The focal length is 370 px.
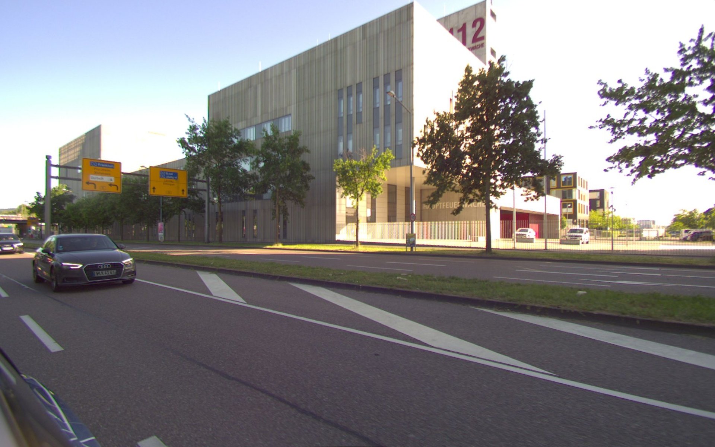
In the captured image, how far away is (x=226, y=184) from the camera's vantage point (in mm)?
39167

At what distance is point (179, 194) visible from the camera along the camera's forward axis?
40895 mm

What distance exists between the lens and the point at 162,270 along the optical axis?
13467mm

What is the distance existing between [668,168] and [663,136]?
4.43m

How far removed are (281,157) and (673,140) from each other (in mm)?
28989

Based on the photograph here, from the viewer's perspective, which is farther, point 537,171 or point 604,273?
point 537,171

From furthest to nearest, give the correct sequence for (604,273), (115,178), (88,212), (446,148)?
(88,212) > (115,178) > (446,148) > (604,273)

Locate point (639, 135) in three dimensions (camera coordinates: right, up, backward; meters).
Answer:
(15.13, 4.46, -19.53)

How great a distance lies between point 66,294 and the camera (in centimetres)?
874

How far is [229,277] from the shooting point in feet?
36.5

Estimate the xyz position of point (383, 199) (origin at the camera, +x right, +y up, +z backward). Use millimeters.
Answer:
(3954, 2708, -46090)

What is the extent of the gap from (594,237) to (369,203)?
79.0ft

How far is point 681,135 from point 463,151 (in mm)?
10005

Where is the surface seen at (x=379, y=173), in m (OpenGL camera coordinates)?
(1.95, 3.39, -26.64)

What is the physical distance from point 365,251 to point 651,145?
16.9 metres

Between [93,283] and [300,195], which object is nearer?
[93,283]

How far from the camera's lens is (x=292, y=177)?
116ft

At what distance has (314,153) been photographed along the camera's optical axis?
41434mm

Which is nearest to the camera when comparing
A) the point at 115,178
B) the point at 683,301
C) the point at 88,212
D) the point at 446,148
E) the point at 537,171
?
the point at 683,301

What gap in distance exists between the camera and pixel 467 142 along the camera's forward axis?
23.4 m

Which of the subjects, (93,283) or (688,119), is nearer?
(93,283)

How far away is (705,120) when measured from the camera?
16440 millimetres

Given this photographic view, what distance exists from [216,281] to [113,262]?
3.05 m
